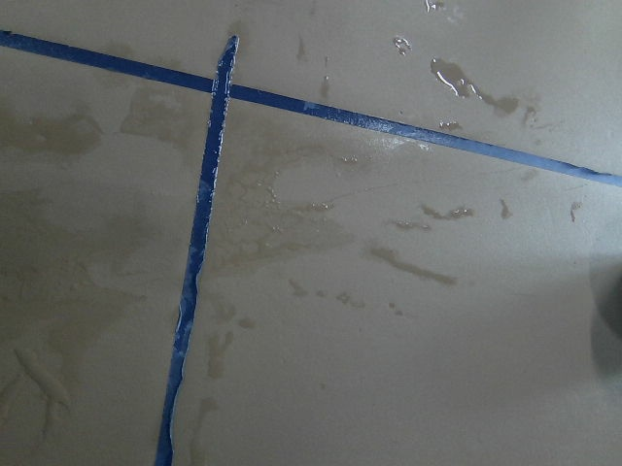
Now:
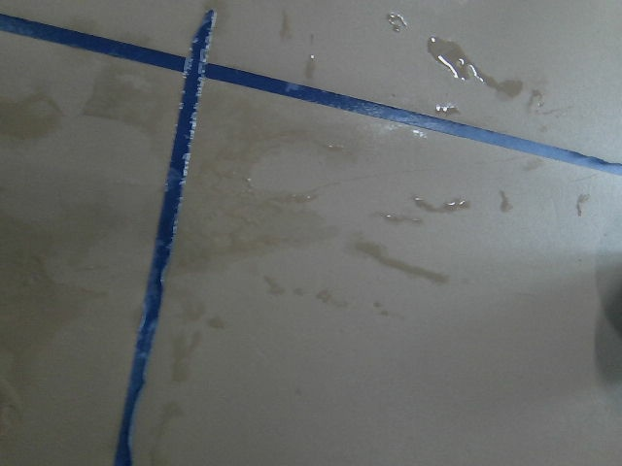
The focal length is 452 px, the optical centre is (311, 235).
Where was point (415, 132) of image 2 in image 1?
[422, 146]
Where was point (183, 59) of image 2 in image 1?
[210, 81]
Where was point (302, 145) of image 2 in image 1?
[320, 158]
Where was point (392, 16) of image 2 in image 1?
[398, 40]
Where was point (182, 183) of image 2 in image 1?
[212, 194]
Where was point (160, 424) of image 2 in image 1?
[196, 419]
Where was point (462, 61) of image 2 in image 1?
[462, 81]
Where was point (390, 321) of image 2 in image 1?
[403, 321]
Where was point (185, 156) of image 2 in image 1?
[214, 170]
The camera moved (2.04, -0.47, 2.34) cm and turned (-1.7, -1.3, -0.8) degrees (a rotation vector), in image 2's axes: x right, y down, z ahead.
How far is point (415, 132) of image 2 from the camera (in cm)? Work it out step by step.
Same point in image 1: (422, 146)
Lens distortion: small
Without the rotation = (422, 146) rotated by (1.7, 1.3, 0.8) degrees = (435, 133)
Parallax in x = 435 - 415 = 20 px
Pixels from centre = 435 - 311 = 124 px
Depth = (focal length * move right - pixels from centre * move ahead) / parallax = (452 * 2.04 - 124 * 2.34) / 20 = (922.08 - 290.16) / 20 = 631.92 / 20 = 31.6 cm
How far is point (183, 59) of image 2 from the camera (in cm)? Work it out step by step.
Same point in image 1: (210, 81)
Lens distortion: small
Without the rotation = (210, 81) rotated by (1.7, 1.3, 0.8) degrees = (222, 65)
Parallax in x = 222 - 183 = 39 px
Pixels from centre = 222 - 311 = -89 px
Depth = (focal length * move right - pixels from centre * move ahead) / parallax = (452 * 2.04 - (-89) * 2.34) / 39 = (922.08 - (-208.26)) / 39 = 1130.34 / 39 = 29.0 cm
